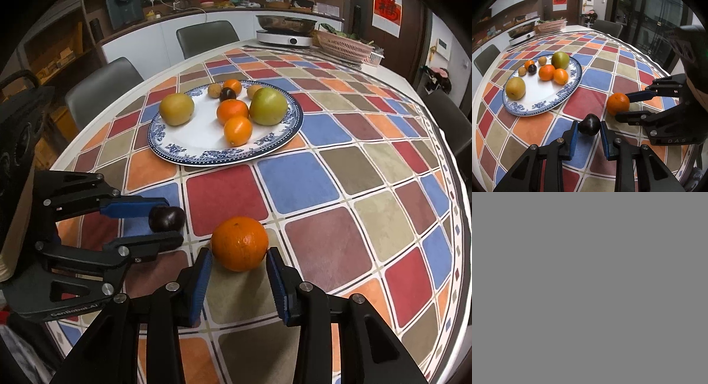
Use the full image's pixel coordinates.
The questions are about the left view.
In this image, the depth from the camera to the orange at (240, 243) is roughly 11 centimeters.
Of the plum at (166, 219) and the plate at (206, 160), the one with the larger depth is the plate.
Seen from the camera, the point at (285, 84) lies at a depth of 29 centimeters.
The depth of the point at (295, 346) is 10 centimeters.
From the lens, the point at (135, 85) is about 63 centimeters away.
